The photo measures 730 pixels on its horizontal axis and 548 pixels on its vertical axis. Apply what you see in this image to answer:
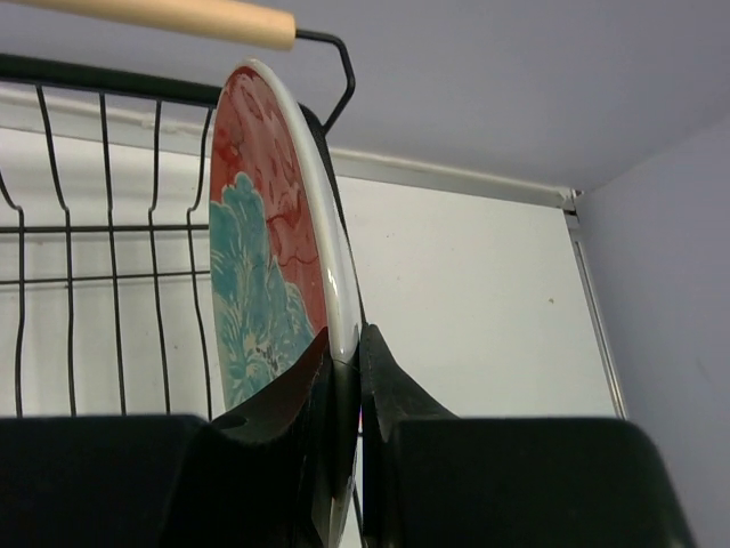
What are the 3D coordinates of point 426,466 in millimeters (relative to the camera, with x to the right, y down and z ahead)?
(4, 13, 32)

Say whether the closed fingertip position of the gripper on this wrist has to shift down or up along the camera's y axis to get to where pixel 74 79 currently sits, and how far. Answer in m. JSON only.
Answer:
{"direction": "up", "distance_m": 0.114}

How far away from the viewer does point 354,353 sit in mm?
122

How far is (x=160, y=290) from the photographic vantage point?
13.52 inches

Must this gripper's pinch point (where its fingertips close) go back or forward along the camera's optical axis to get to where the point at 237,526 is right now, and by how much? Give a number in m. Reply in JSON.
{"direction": "back", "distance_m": 0.098}

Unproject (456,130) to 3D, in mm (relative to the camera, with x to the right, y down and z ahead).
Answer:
(90, -148, 454)

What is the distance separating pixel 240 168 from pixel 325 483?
0.156m

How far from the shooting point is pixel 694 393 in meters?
0.515

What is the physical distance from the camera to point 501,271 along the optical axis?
514mm

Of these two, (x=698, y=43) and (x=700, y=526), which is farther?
(x=700, y=526)

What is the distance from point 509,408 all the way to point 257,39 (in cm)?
39.6

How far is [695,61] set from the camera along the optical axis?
397mm

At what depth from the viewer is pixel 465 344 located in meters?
0.456

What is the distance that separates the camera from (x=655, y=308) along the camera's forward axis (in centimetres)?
55.7

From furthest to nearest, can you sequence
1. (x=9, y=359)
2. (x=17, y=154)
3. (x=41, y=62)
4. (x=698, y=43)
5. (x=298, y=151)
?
(x=698, y=43)
(x=17, y=154)
(x=9, y=359)
(x=41, y=62)
(x=298, y=151)

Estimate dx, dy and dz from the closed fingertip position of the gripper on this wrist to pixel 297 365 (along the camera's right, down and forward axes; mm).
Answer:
(-11, 2, -43)

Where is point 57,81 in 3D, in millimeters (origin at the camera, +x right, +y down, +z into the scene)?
(-147, -93, 212)

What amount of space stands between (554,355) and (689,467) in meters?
0.208

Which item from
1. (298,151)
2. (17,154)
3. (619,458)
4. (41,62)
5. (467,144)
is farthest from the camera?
(467,144)

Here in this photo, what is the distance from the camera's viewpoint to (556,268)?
558 millimetres

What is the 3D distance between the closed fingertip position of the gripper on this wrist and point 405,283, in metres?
0.301

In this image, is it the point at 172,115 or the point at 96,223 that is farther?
the point at 172,115

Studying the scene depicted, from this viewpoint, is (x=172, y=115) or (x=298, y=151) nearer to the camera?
(x=298, y=151)

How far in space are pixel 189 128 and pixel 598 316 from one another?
0.532 m

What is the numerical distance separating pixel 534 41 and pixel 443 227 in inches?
7.89

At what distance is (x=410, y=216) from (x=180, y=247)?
23.1cm

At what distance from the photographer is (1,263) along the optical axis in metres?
0.303
